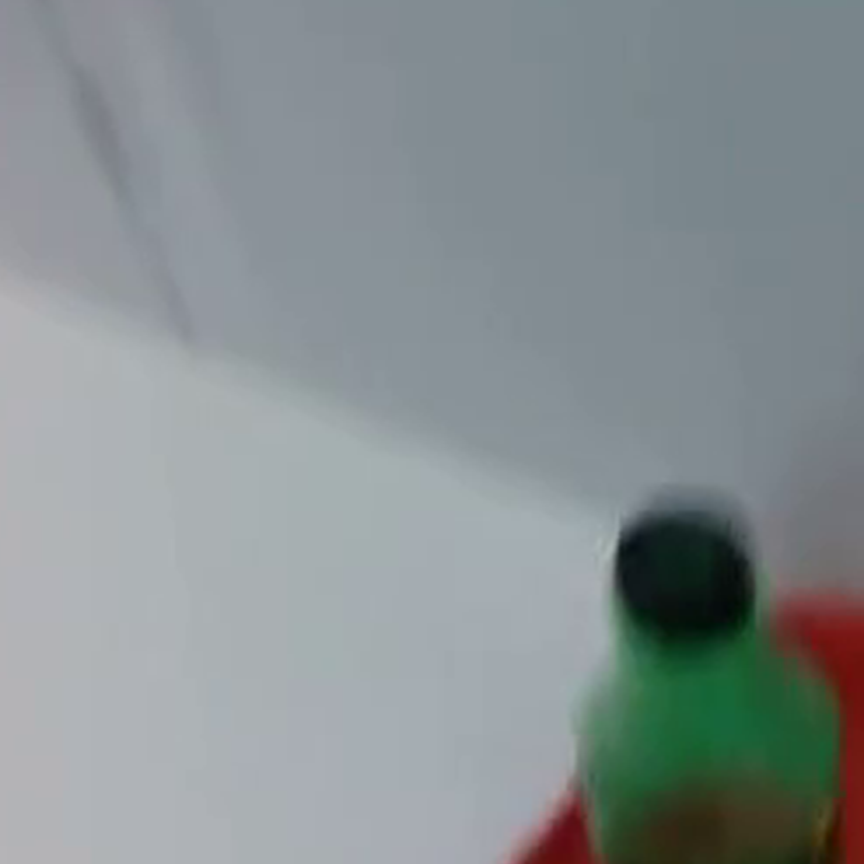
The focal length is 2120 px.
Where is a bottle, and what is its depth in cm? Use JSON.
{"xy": [704, 732], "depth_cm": 45.9}
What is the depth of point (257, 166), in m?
0.68
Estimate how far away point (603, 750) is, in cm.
48.1
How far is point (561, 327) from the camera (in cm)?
66.0
